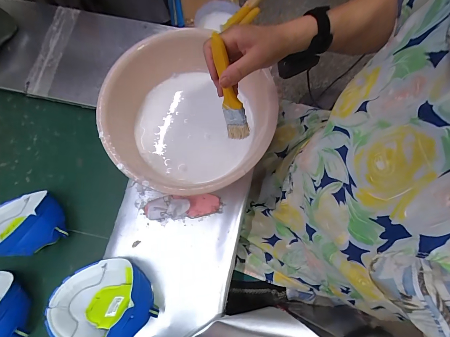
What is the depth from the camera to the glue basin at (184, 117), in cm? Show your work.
Opposite edges: (96, 111), (278, 111)
Actual size across the view ≈ 34.5 cm
Size in the image = 278 − 96 = 182 px
Focal length ≈ 260 px
Distance from the camera = focal length × actual size / size in the image = 260 × 34.5 / 182 = 49.3 cm
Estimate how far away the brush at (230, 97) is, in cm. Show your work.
Opposite edges: (216, 33), (239, 139)
Actual size across the view ≈ 15.9 cm
Size in the image = √((239 − 216)² + (139 − 33)²) = 108 px
Distance from the camera = focal length × actual size / size in the image = 260 × 15.9 / 108 = 38.3 cm
